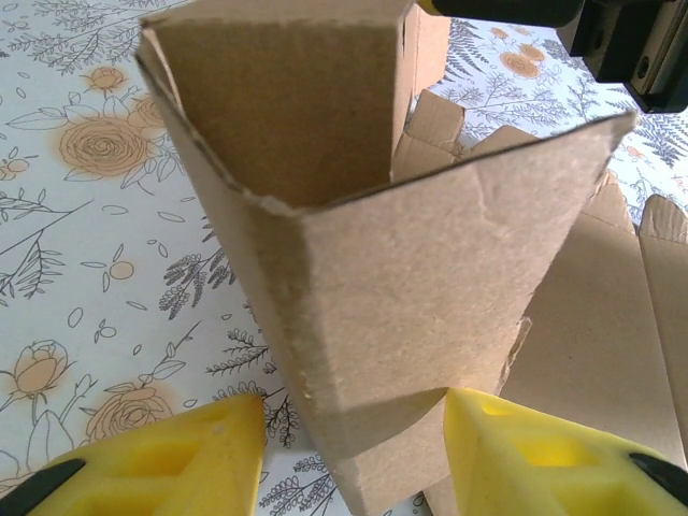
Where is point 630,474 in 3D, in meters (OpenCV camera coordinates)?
(0.040, 0.030, 0.058)

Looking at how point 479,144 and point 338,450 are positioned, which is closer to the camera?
point 338,450

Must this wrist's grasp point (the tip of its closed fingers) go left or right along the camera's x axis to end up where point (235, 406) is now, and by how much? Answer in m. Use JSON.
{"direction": "left", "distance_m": 0.024}

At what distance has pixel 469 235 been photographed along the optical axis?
5.7 cm

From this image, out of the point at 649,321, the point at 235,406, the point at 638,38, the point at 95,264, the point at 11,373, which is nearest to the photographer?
the point at 235,406

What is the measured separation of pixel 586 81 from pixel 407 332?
46.2 cm

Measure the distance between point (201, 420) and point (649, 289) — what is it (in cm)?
28.3

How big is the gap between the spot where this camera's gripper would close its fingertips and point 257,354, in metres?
0.09

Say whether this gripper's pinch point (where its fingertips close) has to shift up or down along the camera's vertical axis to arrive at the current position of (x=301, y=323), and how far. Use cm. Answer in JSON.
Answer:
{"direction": "up", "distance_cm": 2.6}

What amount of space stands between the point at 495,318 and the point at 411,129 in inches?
9.19

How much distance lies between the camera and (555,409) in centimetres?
19.4

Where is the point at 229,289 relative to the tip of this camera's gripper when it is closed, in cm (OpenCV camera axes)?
(-5.4, -2.1, 9.2)

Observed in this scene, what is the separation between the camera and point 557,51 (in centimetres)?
44.3

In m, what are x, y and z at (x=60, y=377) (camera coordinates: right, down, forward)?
(-0.103, 0.043, 0.148)

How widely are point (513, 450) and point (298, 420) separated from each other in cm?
11.1

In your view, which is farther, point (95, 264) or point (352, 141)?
point (95, 264)

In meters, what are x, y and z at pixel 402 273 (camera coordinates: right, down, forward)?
(0.007, 0.002, 0.057)

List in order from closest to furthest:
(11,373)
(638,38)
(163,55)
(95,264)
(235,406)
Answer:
(163,55) < (235,406) < (638,38) < (11,373) < (95,264)

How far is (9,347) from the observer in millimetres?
150

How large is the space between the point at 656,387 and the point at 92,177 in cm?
30.4

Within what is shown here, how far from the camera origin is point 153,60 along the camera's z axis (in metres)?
0.06

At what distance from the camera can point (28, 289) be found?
6.40 inches

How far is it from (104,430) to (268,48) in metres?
0.14

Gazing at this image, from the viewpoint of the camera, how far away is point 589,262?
0.851 ft

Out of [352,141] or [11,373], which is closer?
[352,141]

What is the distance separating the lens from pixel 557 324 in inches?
8.82

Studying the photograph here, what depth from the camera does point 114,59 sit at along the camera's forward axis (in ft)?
0.83
